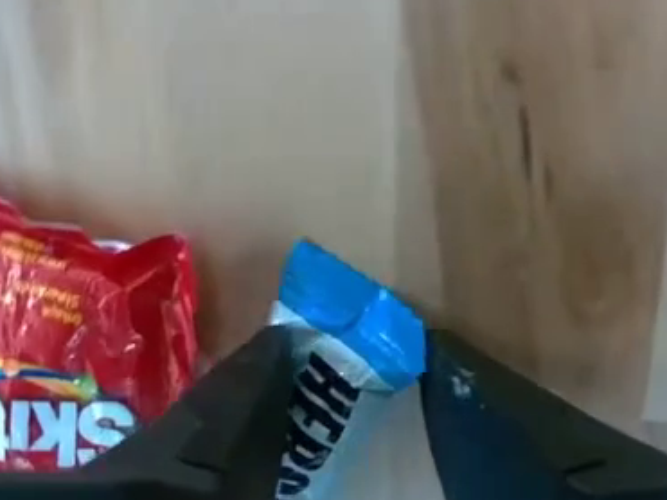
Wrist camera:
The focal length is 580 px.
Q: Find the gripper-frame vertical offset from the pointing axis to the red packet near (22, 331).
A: Up 1.0 cm.
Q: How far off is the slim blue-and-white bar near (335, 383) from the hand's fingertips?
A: About 1.7 cm.
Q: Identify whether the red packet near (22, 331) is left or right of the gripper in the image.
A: Left.
